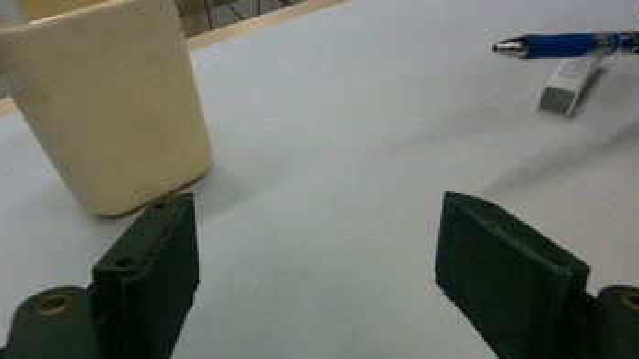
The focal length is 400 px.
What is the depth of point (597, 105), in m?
0.273
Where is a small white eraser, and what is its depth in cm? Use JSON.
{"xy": [569, 85], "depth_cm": 25.6}
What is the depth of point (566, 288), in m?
0.066
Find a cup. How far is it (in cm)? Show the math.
Position in the image: (92, 89)
Edges: (13, 100), (188, 54)
Size in pixels = sqrt((188 - 13)^2 + (100 - 54)^2) = 181 px
True size ≈ 8.1 cm
Depth = focal length * true size / size in pixels = 400 * 8.1 / 181 = 17.9 cm
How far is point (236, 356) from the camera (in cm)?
16.4
